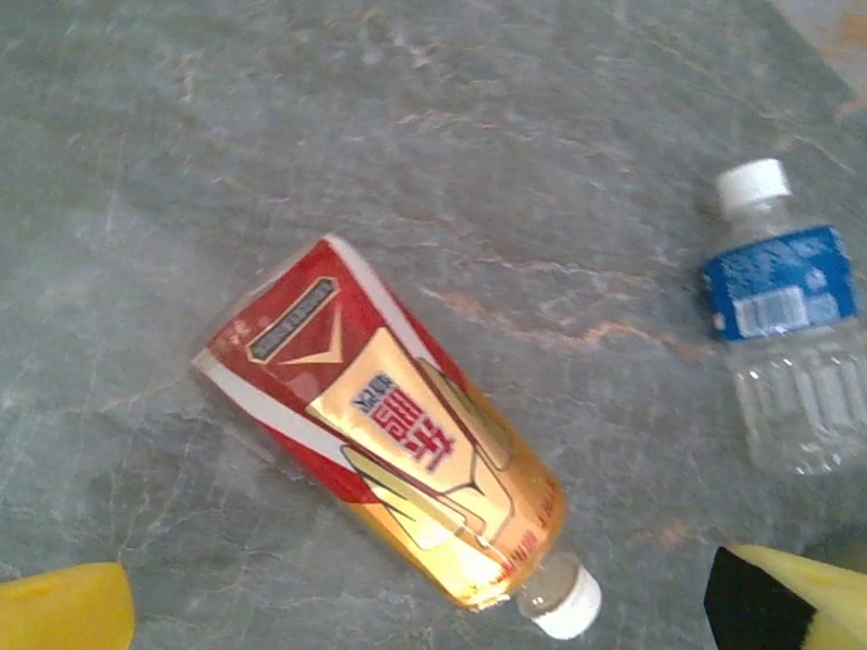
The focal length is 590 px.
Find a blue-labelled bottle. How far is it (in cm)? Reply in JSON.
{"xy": [780, 277], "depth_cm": 28.3}
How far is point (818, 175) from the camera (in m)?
0.38
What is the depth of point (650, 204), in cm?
32.9
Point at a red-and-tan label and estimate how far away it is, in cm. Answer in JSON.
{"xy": [328, 363], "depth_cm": 18.9}
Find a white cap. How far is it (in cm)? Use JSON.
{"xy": [756, 180], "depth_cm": 30.2}
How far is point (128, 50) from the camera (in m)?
0.24
